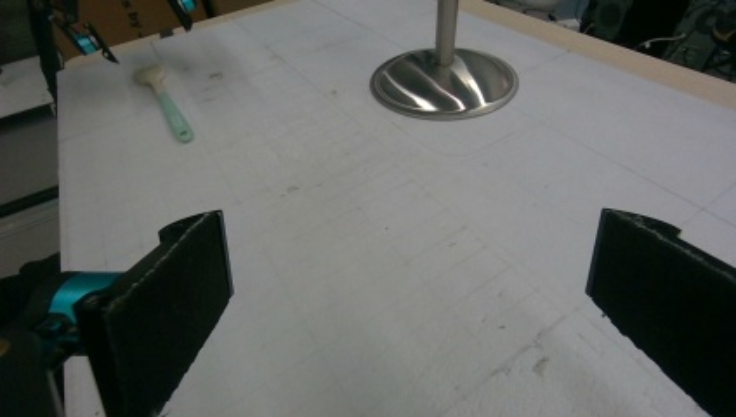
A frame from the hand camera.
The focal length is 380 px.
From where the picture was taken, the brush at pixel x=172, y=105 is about 39.6 centimeters away.
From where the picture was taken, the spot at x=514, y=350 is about 18.8 centimeters away.
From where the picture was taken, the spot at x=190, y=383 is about 19.0 centimeters away.
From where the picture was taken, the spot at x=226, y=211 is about 27.7 centimeters away.
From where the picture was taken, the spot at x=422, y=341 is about 19.6 centimeters away.
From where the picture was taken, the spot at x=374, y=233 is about 25.0 centimeters away.
